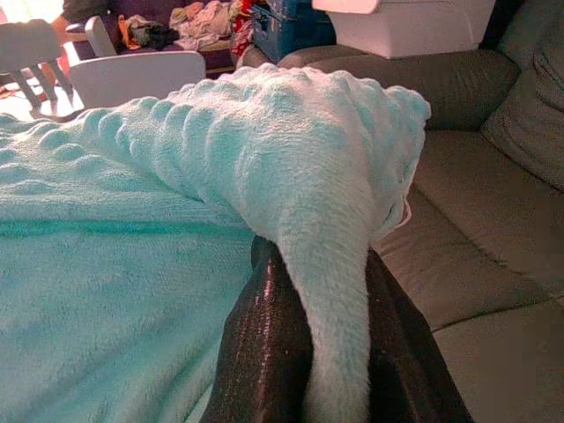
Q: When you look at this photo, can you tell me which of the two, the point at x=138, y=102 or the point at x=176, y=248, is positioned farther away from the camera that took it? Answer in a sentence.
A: Depth comparison of the point at x=138, y=102 and the point at x=176, y=248: the farther is the point at x=138, y=102.
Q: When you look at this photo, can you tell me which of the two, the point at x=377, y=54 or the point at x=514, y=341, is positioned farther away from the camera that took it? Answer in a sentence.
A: Depth comparison of the point at x=377, y=54 and the point at x=514, y=341: the farther is the point at x=377, y=54.
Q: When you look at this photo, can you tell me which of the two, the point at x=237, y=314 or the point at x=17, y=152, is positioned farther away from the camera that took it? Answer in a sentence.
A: Depth comparison of the point at x=237, y=314 and the point at x=17, y=152: the farther is the point at x=17, y=152.
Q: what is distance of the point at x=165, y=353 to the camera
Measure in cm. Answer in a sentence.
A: The depth at the point at x=165, y=353 is 9.3 centimeters.
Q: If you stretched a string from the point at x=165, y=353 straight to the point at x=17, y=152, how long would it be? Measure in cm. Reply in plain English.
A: Straight-line distance, the point at x=165, y=353 to the point at x=17, y=152: 10.3 centimeters.
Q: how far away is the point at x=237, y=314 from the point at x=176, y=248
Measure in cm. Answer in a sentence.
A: The vector from the point at x=176, y=248 to the point at x=237, y=314 has a length of 4.9 centimeters.
